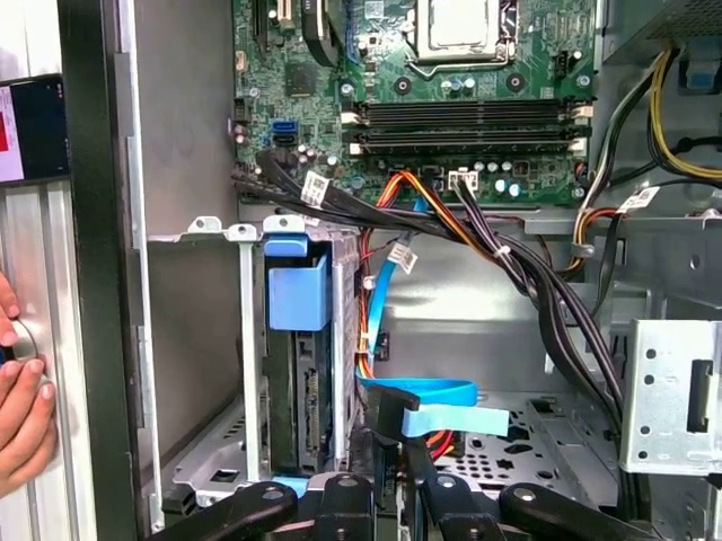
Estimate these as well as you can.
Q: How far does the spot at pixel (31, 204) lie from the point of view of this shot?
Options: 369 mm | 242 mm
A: 369 mm
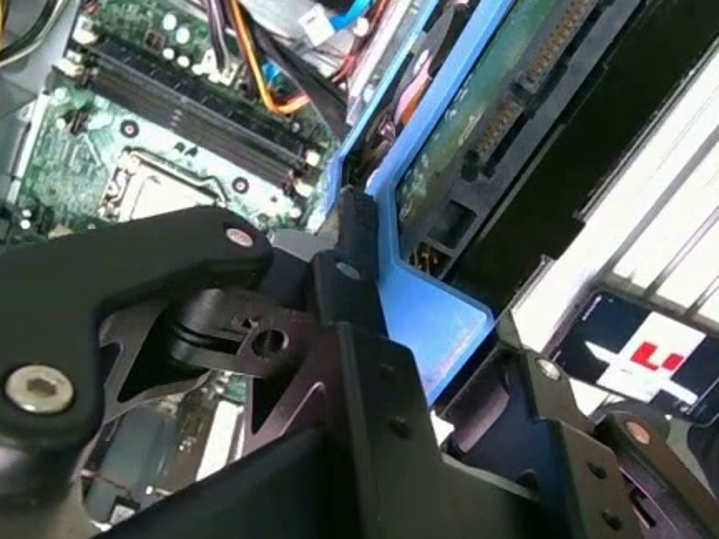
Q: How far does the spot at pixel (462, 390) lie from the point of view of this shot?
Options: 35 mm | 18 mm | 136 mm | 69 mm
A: 136 mm
